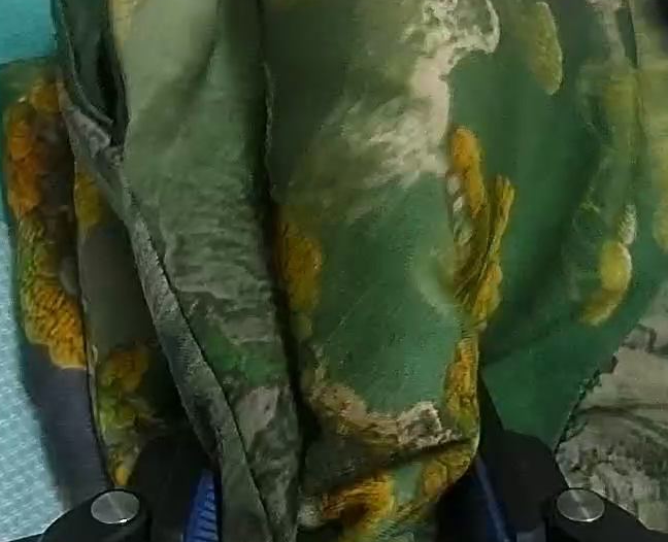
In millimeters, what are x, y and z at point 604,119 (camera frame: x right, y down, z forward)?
(51, -28, 110)

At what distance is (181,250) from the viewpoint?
0.309 ft

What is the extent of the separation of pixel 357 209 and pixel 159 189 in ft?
0.11

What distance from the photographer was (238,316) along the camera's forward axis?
9.1cm

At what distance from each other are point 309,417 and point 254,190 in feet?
0.12

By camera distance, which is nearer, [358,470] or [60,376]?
[358,470]

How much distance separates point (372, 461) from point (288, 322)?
0.02m

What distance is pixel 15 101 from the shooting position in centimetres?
13.2

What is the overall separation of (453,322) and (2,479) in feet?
0.33

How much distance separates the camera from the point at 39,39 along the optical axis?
5.92 inches

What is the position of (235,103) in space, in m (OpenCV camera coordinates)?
(-0.016, -0.027, 0.101)

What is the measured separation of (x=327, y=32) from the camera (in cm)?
8.8

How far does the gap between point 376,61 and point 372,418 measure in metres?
0.05

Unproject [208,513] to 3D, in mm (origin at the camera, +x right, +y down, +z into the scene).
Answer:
(-17, 33, 82)

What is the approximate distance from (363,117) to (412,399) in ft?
0.12

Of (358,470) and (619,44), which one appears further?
(619,44)

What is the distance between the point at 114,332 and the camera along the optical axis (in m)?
0.11

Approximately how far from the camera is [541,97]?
0.10 meters

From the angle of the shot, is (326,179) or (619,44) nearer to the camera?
(326,179)

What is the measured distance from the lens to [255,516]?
0.08m

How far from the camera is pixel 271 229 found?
0.10m
